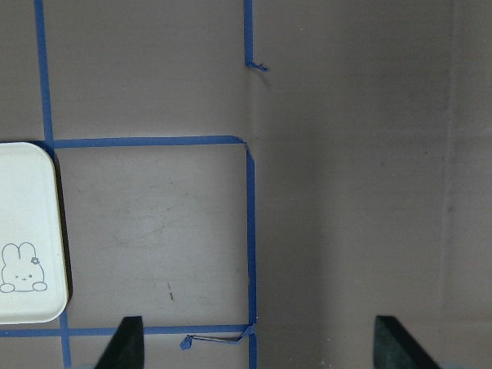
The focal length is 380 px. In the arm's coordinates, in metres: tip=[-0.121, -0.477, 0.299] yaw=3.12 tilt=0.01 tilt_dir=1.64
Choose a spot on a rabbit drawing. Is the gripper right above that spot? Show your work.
Rabbit drawing: pixel (19, 268)
Where the gripper would land: (243, 205)
Gap right in the picture ≈ -0.278 m
Gap up in the picture ≈ -0.078 m
Picture right, in the arm's axes = (cos(yaw), sin(yaw)) = (cos(3.12), sin(3.12)) = (-1.000, 0.022)
Picture up, in the arm's axes = (-sin(yaw), cos(yaw)) = (-0.022, -1.000)
Move = gap right × picture right + gap up × picture up = -0.278 × (-1.000, 0.022) + (-0.078) × (-0.022, -1.000) = (0.280, 0.072) m
Goal = tip + move = (-0.121, -0.477) + (0.280, 0.072) = (0.159, -0.405) m
Length of the move = √(0.280² + 0.072²) = 0.289 m
Lined up (within 0.02 m)? 0.289 ≥ 0.02, so no
